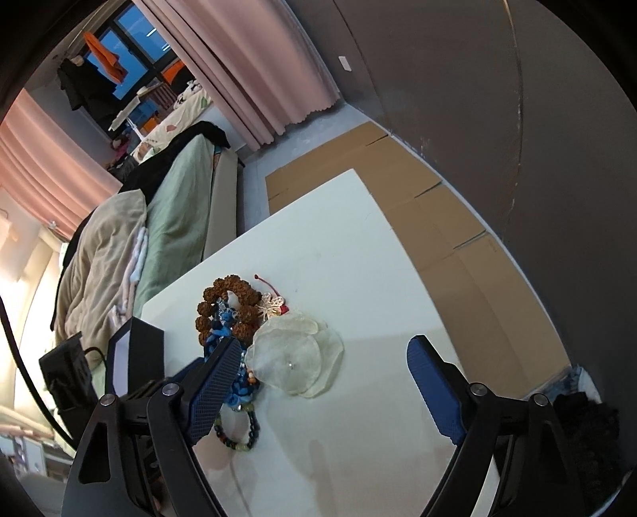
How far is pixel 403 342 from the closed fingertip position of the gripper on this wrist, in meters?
0.068

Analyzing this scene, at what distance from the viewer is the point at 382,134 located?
1039 mm

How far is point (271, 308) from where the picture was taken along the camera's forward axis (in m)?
0.230

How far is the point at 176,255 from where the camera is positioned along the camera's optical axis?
565 millimetres

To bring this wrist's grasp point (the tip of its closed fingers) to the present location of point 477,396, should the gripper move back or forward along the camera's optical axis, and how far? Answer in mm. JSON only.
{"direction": "back", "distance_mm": 69}

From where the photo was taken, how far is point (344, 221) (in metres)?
0.243

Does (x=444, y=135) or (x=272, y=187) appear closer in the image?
(x=444, y=135)

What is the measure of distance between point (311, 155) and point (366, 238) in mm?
1160

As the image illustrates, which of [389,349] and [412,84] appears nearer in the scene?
[389,349]

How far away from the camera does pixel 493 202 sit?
0.515 meters

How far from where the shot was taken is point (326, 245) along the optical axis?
0.240 meters

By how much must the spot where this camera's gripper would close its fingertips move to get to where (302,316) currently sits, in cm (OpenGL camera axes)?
(-1.6, 0.2, -6.6)

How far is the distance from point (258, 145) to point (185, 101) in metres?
0.645

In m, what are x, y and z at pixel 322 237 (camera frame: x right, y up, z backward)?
(0.001, 0.037, -0.248)

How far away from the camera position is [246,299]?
0.755 ft

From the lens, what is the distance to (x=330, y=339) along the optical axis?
7.57 inches

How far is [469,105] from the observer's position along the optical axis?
37.9 cm

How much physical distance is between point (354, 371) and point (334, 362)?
0.061 feet

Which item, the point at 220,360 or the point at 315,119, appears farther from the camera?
the point at 315,119

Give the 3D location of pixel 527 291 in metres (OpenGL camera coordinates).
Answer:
(0.530, -0.047, -0.468)

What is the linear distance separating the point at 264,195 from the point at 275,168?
0.232 metres

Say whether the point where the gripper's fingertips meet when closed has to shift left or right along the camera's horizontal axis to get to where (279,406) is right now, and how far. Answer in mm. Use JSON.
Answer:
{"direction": "left", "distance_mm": 37}

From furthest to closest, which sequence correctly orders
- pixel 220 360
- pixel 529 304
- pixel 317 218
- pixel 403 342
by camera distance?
pixel 529 304 → pixel 317 218 → pixel 403 342 → pixel 220 360

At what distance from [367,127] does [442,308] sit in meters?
1.033

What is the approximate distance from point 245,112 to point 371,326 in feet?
5.070

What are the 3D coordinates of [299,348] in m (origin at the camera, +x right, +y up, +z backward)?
(-0.017, -0.058, -0.183)

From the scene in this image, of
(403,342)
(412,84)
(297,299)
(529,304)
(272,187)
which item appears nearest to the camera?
(403,342)
